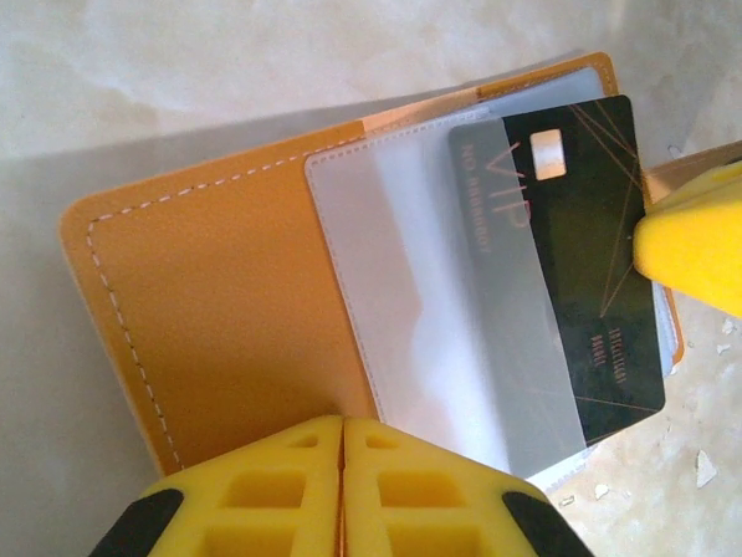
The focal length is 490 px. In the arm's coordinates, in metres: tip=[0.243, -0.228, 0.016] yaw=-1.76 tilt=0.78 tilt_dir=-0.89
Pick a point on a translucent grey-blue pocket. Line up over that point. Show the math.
Translucent grey-blue pocket: pixel (444, 284)
Where the gripper would land: (324, 435)
Error right in the image ≈ 0.023 m
Error up in the image ≈ 0.031 m
Image right, in the arm's axes = (cos(yaw), sin(yaw)) = (cos(-1.76), sin(-1.76)) = (-0.188, -0.982)
Image up, in the arm's axes = (-sin(yaw), cos(yaw)) = (0.982, -0.188)
Move = error right × image right + error up × image up = 0.023 × (-0.188, -0.982) + 0.031 × (0.982, -0.188) = (0.026, -0.028) m
Goal = tip + move = (0.243, -0.228) + (0.026, -0.028) = (0.269, -0.256) m
Length of the move = √(0.026² + (-0.028)²) = 0.038 m
Lined up already (within 0.02 m)? 0.038 ≥ 0.02, so no
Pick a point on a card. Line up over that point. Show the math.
Card: pixel (581, 284)
Where the gripper would land: (324, 435)
Error right in the image ≈ 0.064 m
Error up in the image ≈ 0.033 m
Image right, in the arm's axes = (cos(yaw), sin(yaw)) = (cos(-1.76), sin(-1.76)) = (-0.188, -0.982)
Image up, in the arm's axes = (-sin(yaw), cos(yaw)) = (0.982, -0.188)
Move = error right × image right + error up × image up = 0.064 × (-0.188, -0.982) + 0.033 × (0.982, -0.188) = (0.020, -0.069) m
Goal = tip + move = (0.243, -0.228) + (0.020, -0.069) = (0.263, -0.297) m
Length of the move = √(0.020² + (-0.069)²) = 0.072 m
Lined up already (within 0.02 m)? 0.072 ≥ 0.02, so no
